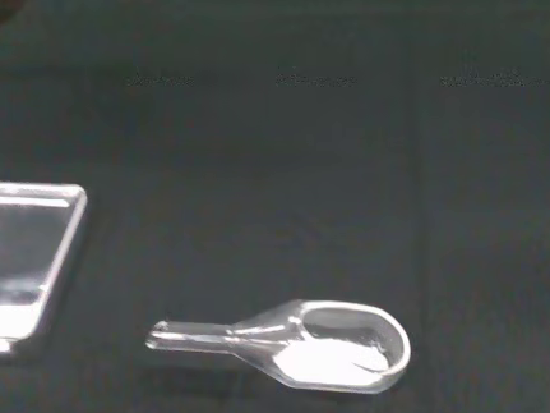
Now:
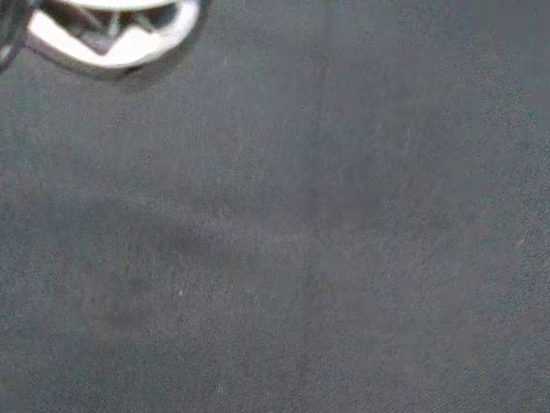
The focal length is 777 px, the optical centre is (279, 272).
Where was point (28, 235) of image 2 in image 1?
out of view
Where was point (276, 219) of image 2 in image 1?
[408, 392]
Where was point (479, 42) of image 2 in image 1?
[548, 231]
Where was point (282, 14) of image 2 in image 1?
[391, 236]
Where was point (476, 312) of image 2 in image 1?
out of view
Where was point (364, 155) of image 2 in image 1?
[468, 333]
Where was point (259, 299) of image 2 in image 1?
out of view
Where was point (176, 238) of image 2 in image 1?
out of view
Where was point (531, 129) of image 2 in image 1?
out of view
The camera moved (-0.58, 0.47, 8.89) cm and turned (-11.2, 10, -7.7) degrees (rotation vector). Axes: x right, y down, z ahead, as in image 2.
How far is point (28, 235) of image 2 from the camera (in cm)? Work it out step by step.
In image 1: out of view, so can't triangulate
Estimated depth ~ 21.8 cm
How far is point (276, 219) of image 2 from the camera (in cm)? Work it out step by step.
In image 1: (408, 392)
Lens distortion: small
With the camera's turn undone = (408, 392) rotated by (11.2, -10, 7.7) degrees = (264, 245)
Parallax in y = 245 - 219 = 26 px
Pixels from centre = 245 - 272 = -27 px
Depth = (focal length * move down - pixels from centre * move ahead) / parallax = (777 * 0.47 - (-27) * 8.89) / 26 = (365.19 - (-240.03)) / 26 = 605.22 / 26 = 23.3 cm
